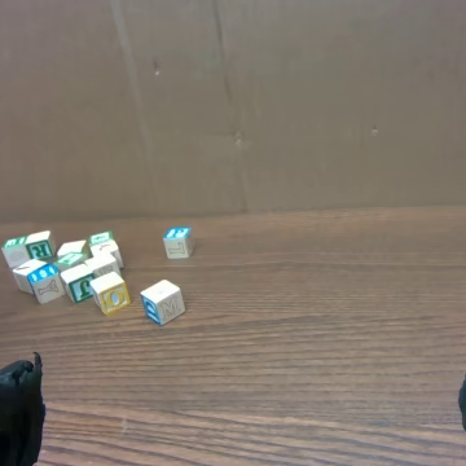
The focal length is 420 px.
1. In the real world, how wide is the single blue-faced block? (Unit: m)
0.040 metres
